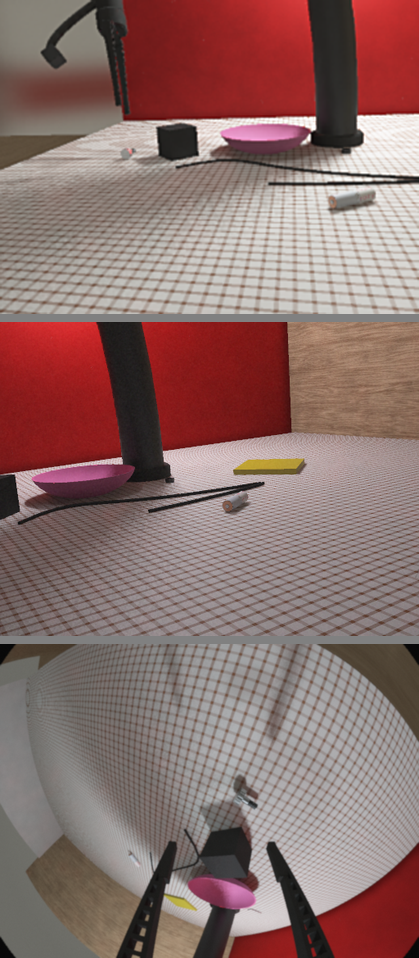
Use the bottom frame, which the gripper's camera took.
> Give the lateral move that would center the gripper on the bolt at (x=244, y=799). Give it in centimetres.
2.8 cm right, approximately.
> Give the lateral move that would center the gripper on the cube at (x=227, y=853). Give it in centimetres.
1.0 cm right, approximately.
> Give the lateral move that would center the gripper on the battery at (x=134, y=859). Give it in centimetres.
22.8 cm left, approximately.
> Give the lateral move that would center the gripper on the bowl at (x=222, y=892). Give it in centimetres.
1.9 cm right, approximately.
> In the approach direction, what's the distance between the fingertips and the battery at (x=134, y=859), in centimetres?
16.5 cm more.
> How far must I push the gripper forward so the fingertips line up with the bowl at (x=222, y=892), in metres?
Close to 0.094 m.
